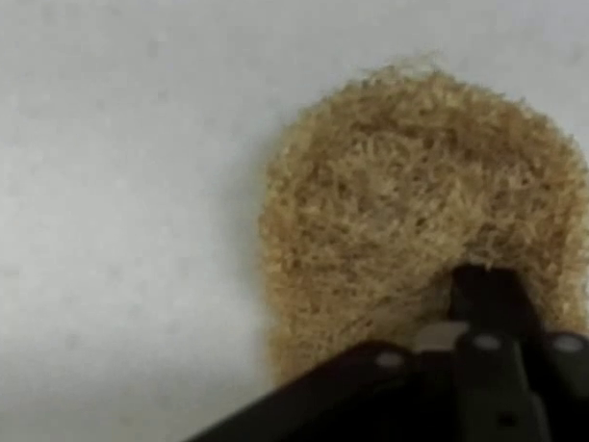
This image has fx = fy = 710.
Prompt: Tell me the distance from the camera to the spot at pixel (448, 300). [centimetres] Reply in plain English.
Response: The spot at pixel (448, 300) sits about 16 cm away.

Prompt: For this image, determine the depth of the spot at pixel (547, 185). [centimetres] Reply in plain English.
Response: Close to 16 cm.

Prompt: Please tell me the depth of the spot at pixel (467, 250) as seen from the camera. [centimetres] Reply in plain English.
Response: Looks like 16 cm.

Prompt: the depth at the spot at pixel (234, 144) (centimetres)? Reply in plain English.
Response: Looks like 17 cm.

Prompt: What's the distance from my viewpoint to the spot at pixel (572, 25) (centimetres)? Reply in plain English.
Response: It's roughly 16 cm from the lens.

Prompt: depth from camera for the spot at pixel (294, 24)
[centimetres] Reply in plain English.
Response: 16 cm, roughly.

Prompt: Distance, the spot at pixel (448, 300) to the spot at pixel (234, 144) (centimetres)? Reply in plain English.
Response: I'd say 6 cm.

